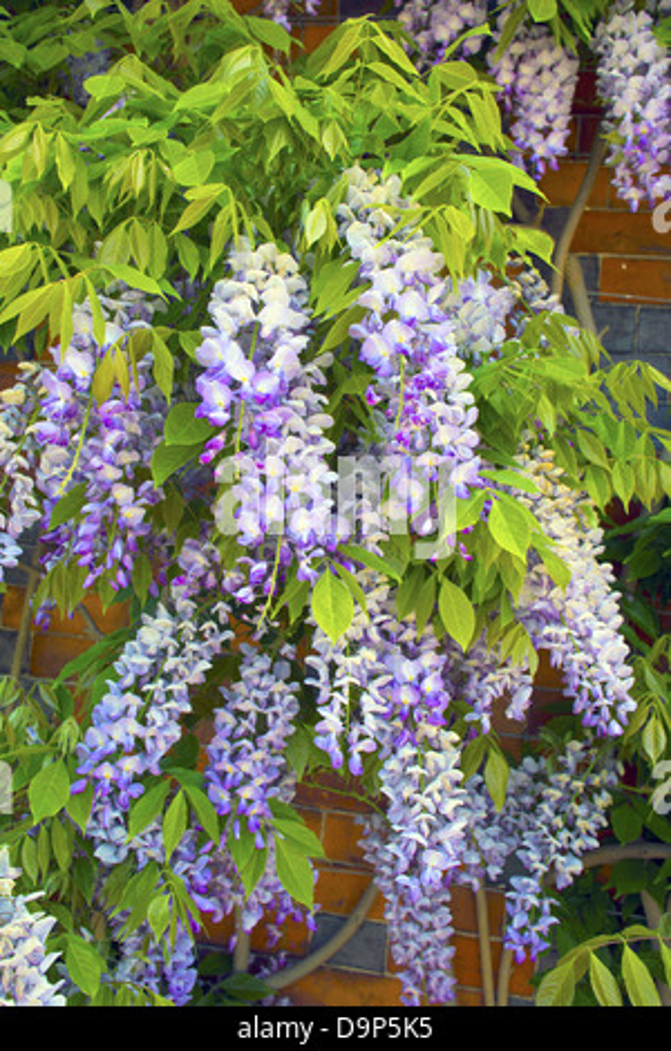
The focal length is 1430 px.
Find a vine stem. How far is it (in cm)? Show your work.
Pixel: (578, 213)
Opposite edges: (553, 294), (600, 135)
Apparent span = √((600 − 553)² + (294 − 135)²) = 166 px
Actual span ≈ 21.1 cm
Depth = focal length × actual span / apparent span = 1430 × 21.1 / 166 = 181.8 cm
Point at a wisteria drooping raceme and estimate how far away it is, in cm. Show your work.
Pixel: (410, 347)
Opposite edges: (370, 173), (432, 526)
Apparent span = √((432 − 370)² + (526 − 173)²) = 358 px
Actual span ≈ 31.4 cm
Depth = focal length × actual span / apparent span = 1430 × 31.4 / 358 = 125.4 cm
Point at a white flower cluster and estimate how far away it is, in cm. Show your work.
Pixel: (578, 602)
Opposite edges: (540, 450), (607, 734)
Apparent span = √((607 − 540)² + (734 − 450)²) = 292 px
Actual span ≈ 30.6 cm
Depth = focal length × actual span / apparent span = 1430 × 30.6 / 292 = 149.9 cm
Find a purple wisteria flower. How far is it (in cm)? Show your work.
Pixel: (269, 414)
Opposite edges: (242, 244), (273, 589)
Apparent span = √((273 − 242)² + (589 − 244)²) = 346 px
Actual span ≈ 30.0 cm
Depth = focal length × actual span / apparent span = 1430 × 30.0 / 346 = 124.0 cm
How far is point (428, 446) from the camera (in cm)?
127.8
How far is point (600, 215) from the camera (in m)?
1.90
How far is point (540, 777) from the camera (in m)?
1.75
